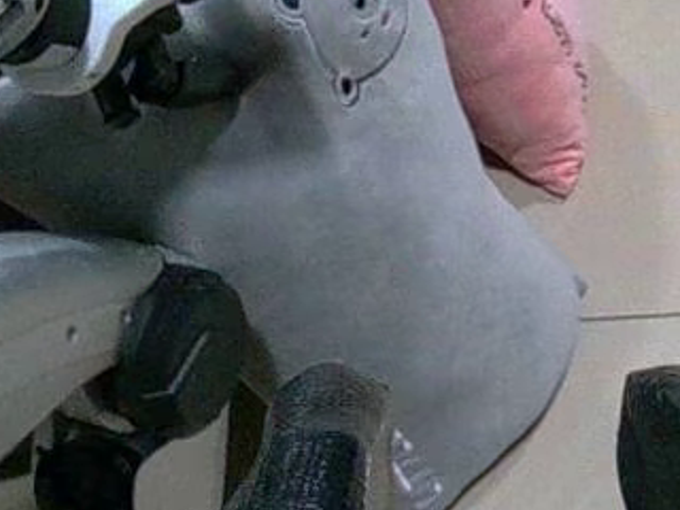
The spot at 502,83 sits 666 millimetres from the camera.
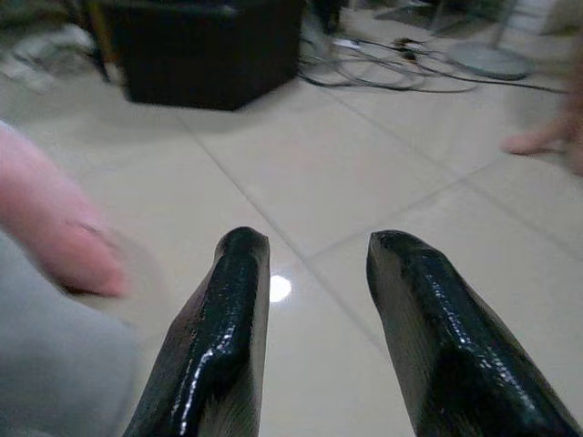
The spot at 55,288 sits 475 millimetres from the camera.
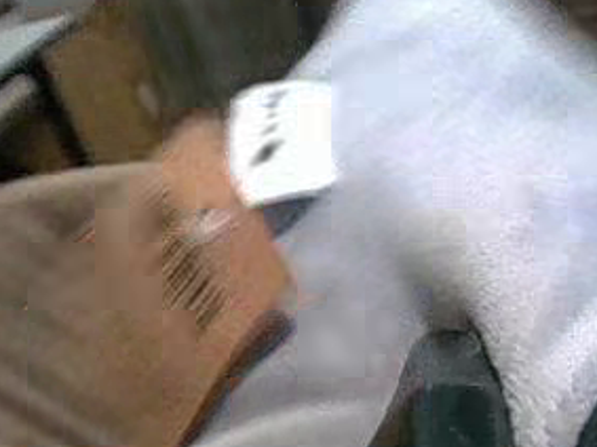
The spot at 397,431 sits 69 millimetres from the camera.
